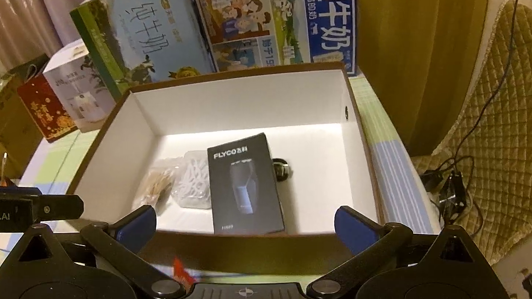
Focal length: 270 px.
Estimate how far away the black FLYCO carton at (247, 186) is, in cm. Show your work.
Physical size: about 7.8 cm
Edge pixels: (210, 193), (275, 181)
Apparent size = sqrt((275 - 210)^2 + (193 - 181)^2) = 66 px
Depth = focal length * physical size / apparent size = 270 * 7.8 / 66 = 31.9 cm
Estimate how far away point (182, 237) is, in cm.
22.5
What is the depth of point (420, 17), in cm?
51.6
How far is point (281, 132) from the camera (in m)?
0.44
